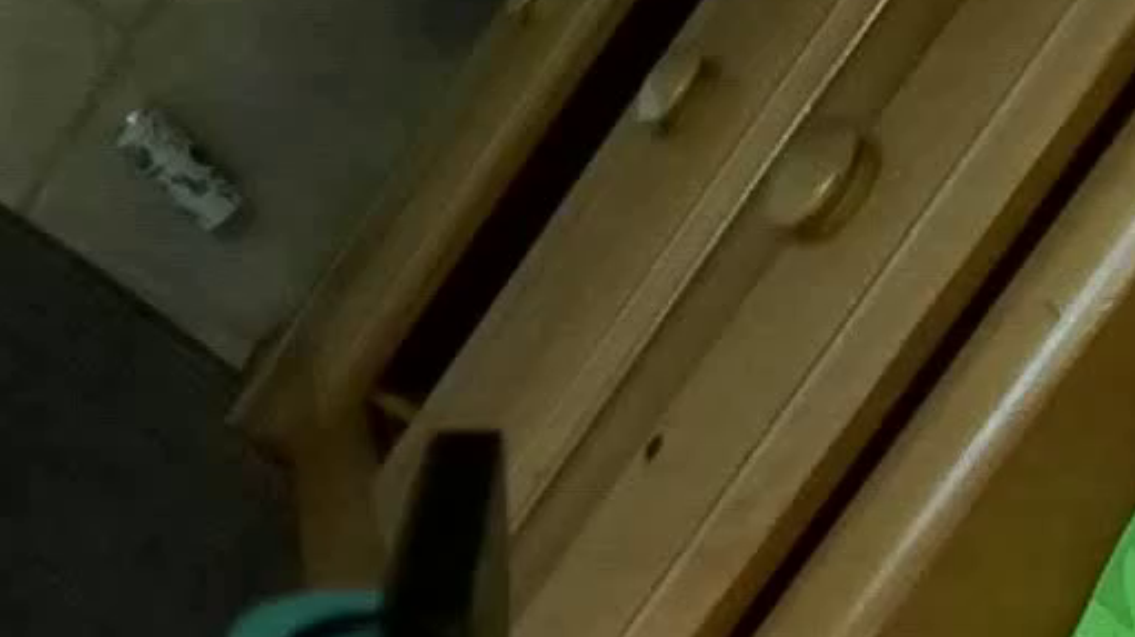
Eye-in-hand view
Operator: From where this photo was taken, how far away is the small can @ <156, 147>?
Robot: approximately 47.7 inches
